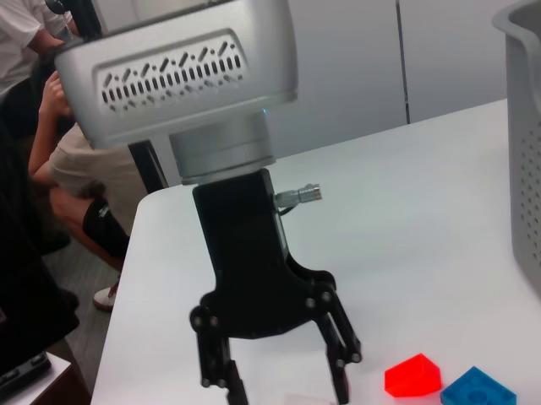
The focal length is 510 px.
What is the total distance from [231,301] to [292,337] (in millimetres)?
149

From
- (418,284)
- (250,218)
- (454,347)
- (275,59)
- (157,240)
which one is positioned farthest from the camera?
(157,240)

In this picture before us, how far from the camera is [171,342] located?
17.32 inches

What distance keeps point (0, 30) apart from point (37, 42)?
0.419ft

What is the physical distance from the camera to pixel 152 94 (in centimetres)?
22.1

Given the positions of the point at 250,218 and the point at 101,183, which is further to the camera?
the point at 101,183

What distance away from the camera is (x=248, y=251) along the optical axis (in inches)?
10.62

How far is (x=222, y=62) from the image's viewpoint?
21.7 cm

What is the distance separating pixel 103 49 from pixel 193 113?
4.6 cm

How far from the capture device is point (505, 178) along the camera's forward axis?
52.8 cm

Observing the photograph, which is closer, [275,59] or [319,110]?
[275,59]

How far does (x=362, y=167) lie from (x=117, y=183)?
3.001 feet

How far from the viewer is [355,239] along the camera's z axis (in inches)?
19.73

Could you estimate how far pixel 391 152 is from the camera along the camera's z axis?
2.071 ft

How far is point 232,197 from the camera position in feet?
0.855

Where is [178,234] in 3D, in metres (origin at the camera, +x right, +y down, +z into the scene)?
(-0.111, 0.034, 0.587)

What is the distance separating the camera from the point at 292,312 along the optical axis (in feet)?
0.912

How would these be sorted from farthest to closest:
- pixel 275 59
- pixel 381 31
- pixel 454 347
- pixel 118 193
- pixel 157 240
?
pixel 118 193, pixel 381 31, pixel 157 240, pixel 454 347, pixel 275 59

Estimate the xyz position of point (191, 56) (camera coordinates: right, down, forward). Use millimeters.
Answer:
(-35, -62, 217)

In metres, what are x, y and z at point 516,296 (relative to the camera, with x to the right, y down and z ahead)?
(0.184, 0.070, 0.394)

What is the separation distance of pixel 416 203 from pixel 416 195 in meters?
0.015

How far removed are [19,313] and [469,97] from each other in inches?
26.30

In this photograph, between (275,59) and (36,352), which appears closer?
(275,59)
